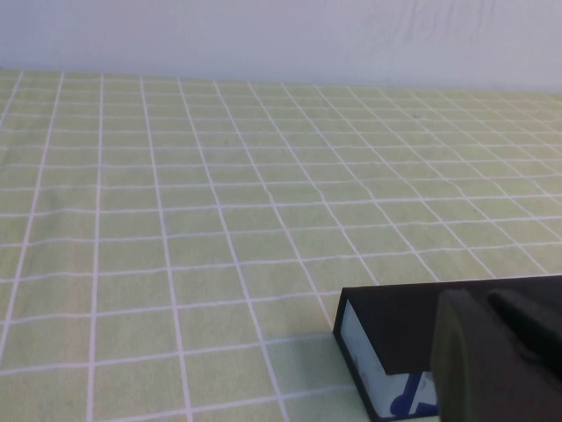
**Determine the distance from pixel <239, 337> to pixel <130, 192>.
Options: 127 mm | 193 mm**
193 mm

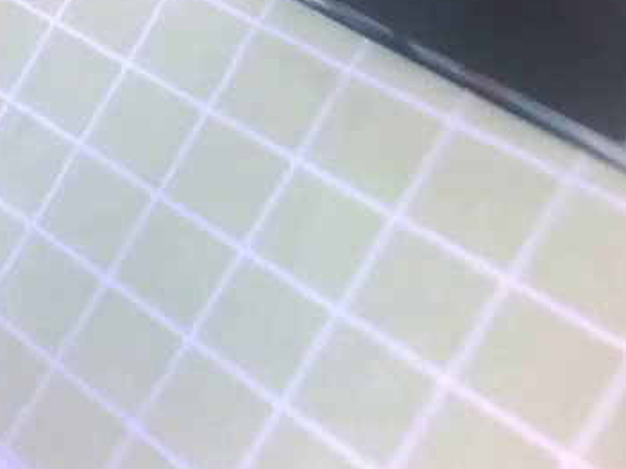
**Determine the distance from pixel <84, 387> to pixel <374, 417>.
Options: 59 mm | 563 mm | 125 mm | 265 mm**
125 mm

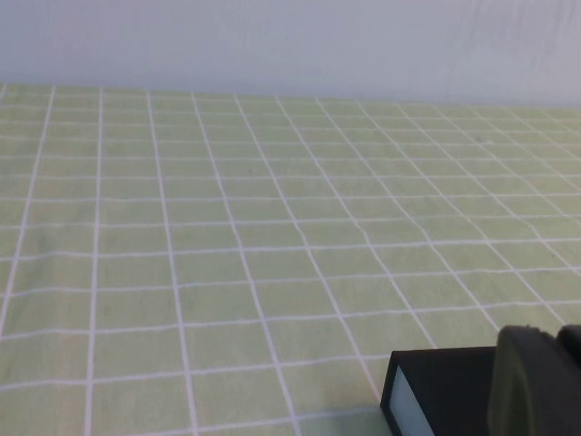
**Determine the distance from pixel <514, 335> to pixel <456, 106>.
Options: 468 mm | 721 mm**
721 mm

